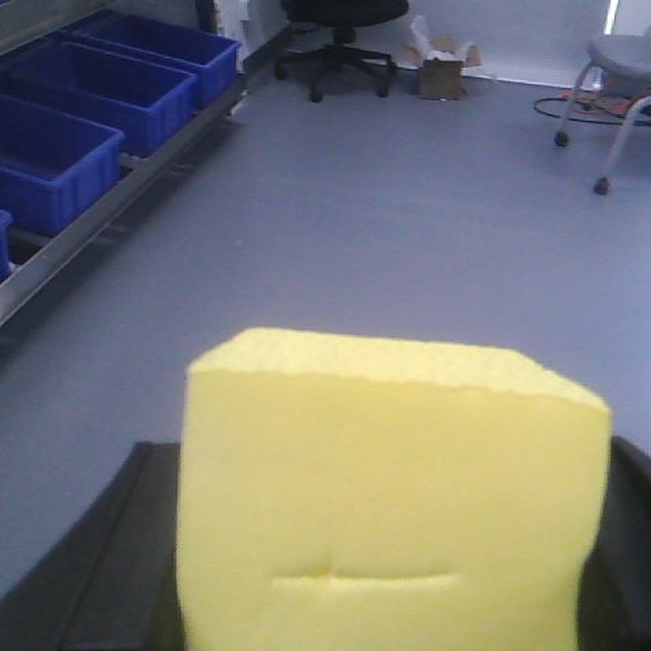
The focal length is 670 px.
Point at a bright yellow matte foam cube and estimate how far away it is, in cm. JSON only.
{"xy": [389, 495], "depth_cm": 8.2}
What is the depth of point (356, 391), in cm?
8.1
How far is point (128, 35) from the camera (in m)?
2.551
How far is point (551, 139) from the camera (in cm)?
290.3
